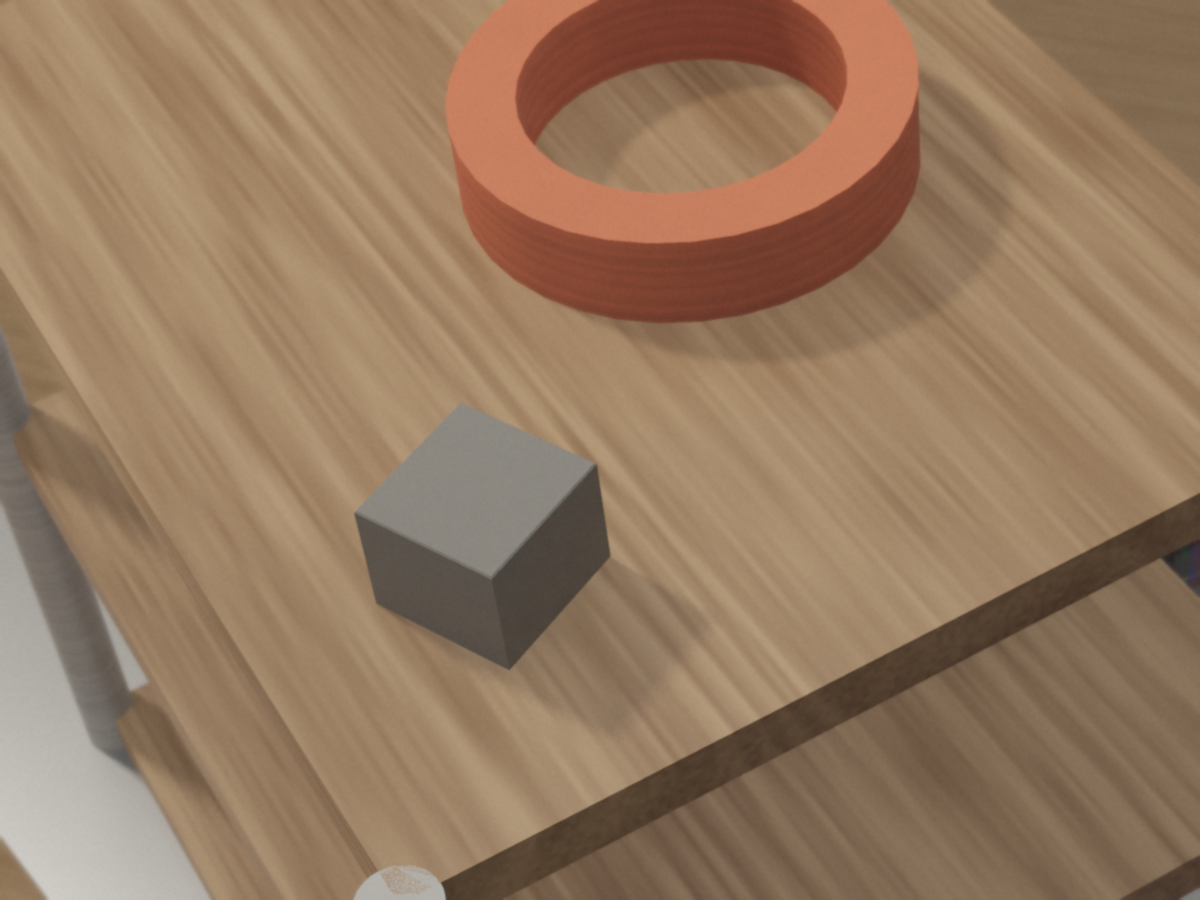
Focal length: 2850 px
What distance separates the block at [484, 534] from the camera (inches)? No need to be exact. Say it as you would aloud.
Twenty-two inches
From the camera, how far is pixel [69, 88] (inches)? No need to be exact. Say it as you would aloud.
Twenty-eight inches
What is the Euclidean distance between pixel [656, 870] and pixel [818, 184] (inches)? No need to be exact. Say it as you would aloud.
Seven inches
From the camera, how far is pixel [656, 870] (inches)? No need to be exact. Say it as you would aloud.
Twenty-seven inches
